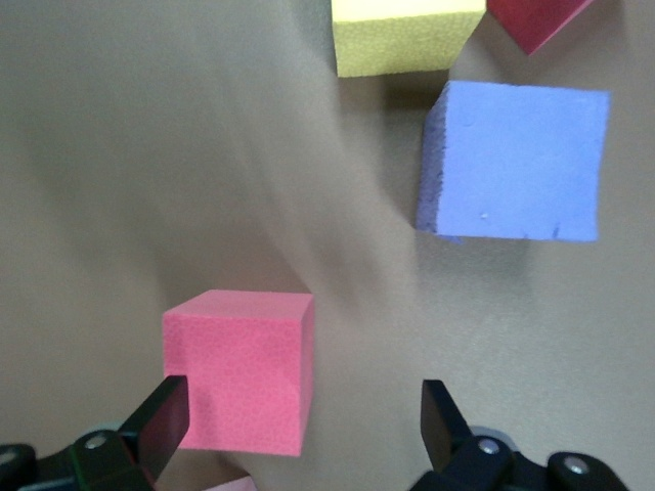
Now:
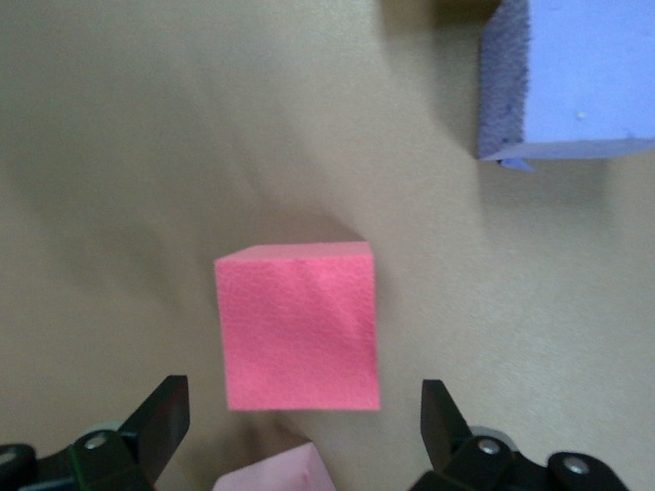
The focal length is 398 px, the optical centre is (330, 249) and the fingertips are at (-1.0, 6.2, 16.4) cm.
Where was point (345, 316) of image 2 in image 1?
[274, 372]
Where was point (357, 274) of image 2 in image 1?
[287, 336]
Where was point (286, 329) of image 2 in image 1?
[221, 379]
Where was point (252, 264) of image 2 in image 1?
[195, 319]
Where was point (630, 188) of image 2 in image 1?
[548, 265]
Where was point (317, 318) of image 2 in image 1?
[249, 371]
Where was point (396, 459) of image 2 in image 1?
out of view
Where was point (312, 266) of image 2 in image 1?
[248, 325]
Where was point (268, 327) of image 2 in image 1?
[206, 376]
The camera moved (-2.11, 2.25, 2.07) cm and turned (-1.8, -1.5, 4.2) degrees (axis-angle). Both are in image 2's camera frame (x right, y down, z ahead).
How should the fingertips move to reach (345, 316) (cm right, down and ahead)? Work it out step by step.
In image 1: (274, 372)
Lens distortion: small
Without the rotation = (274, 372) rotated by (1.8, 1.5, -4.2) degrees = (294, 361)
Parallax in x = 294 - 345 = -51 px
Pixels from centre = 294 - 330 = -36 px
Depth = (focal length × move right - pixels from centre × move ahead) / parallax = (398 × (-2.11) - (-36) × 2.07) / (-51) = (-839.78 - (-74.52)) / (-51) = -765.26 / (-51) = 15.0 cm
Right of the camera = (x - centre x) × depth / focal length = (345 - 330) × 15.0 / 398 = 0.6 cm
Down from the camera = (y - centre y) × depth / focal length = (316 - 249) × 15.0 / 398 = 2.5 cm
Offset = (right, down, depth) - fingertips = (0.6, 2.5, 15.0) - (-1.0, 6.2, 16.4) = (1.6, -3.7, -1.4) cm
Is that point where the fingertips would close? no
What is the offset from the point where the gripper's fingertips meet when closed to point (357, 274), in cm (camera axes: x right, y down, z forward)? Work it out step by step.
In image 1: (287, 336)
Lens distortion: small
Without the rotation = (287, 336) rotated by (1.8, 1.5, -4.2) degrees = (304, 325)
Parallax in x = 304 - 357 = -53 px
Pixels from centre = 304 - 330 = -26 px
Depth = (focal length × move right - pixels from centre × move ahead) / parallax = (398 × (-2.11) - (-26) × 2.07) / (-53) = (-839.78 - (-53.82)) / (-53) = -785.96 / (-53) = 14.8 cm
Right of the camera = (x - centre x) × depth / focal length = (357 - 330) × 14.8 / 398 = 1.0 cm
Down from the camera = (y - centre y) × depth / focal length = (274 - 249) × 14.8 / 398 = 0.9 cm
Offset = (right, down, depth) - fingertips = (1.0, 0.9, 14.8) - (-1.0, 6.2, 16.4) = (2.0, -5.3, -1.6) cm
Is that point where the fingertips would close? no
